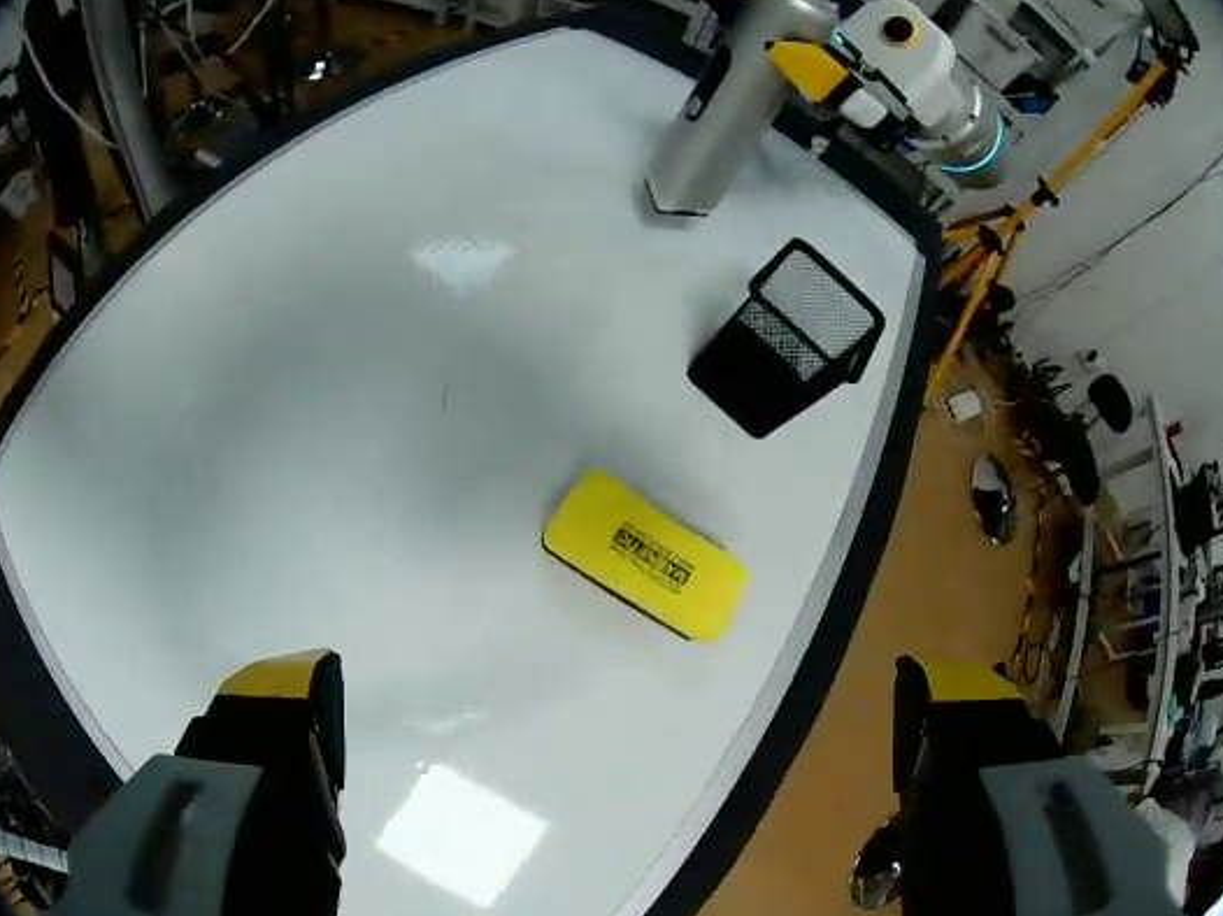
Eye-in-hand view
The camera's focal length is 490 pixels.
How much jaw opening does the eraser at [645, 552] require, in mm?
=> 51 mm
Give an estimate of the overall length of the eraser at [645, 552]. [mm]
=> 111 mm
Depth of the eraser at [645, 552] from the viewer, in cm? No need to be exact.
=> 25 cm
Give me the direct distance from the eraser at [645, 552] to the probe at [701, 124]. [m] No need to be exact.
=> 0.26 m
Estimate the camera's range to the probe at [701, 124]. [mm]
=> 250 mm
